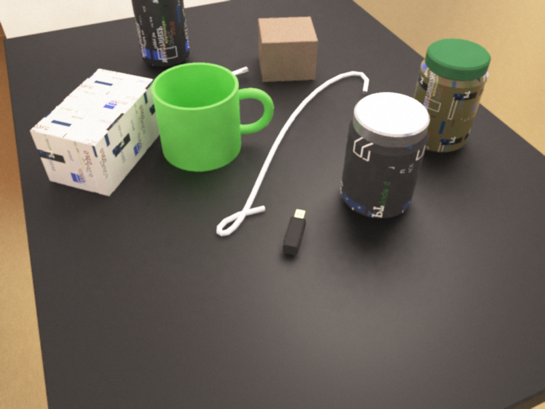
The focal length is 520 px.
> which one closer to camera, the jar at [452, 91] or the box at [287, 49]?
the jar
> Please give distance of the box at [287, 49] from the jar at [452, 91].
approximately 221 mm
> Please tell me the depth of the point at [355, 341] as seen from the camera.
approximately 410 mm
